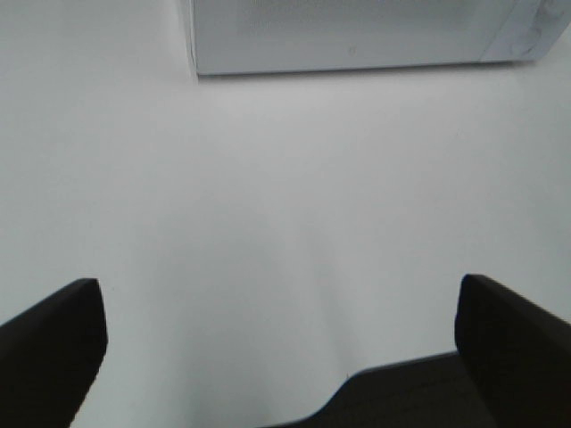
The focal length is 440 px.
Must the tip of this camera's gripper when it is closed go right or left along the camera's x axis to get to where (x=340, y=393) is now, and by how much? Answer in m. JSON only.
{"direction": "right", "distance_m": 0.041}

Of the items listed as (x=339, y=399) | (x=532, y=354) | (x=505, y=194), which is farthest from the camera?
(x=505, y=194)

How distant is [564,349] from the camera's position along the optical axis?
82mm

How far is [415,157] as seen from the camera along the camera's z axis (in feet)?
1.475

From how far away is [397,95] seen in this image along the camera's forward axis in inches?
19.40

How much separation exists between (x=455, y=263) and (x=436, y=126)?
0.520ft

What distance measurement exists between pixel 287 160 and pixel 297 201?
48 mm

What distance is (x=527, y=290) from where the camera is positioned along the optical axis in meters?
0.383

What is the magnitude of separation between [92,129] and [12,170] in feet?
0.255

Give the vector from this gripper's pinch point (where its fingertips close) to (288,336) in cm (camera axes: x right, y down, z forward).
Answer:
(0.4, 8.0, 22.5)

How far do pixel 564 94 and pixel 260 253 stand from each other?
0.409m

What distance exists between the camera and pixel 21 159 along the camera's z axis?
408 millimetres

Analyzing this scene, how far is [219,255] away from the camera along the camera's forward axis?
14.80 inches

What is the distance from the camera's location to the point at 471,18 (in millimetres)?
454

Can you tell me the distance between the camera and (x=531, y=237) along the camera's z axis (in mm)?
412

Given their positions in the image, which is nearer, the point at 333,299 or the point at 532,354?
the point at 532,354

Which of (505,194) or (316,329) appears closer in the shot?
(316,329)

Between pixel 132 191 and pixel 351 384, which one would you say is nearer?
pixel 351 384

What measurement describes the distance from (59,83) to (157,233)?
0.677ft

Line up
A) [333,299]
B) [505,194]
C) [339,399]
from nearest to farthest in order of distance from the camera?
1. [339,399]
2. [333,299]
3. [505,194]

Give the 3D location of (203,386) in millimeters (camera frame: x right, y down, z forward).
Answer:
(-58, 139, 320)

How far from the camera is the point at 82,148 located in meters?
0.420

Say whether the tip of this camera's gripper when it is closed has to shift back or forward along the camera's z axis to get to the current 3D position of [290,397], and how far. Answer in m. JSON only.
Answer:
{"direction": "forward", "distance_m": 0.201}

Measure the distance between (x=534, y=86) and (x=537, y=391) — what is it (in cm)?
52.2

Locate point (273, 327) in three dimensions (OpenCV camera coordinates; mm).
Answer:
(-8, 105, 348)

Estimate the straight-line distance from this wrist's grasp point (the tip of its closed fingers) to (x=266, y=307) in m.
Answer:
0.243

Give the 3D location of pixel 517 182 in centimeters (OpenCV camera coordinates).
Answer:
(23.4, -1.2, 44.4)
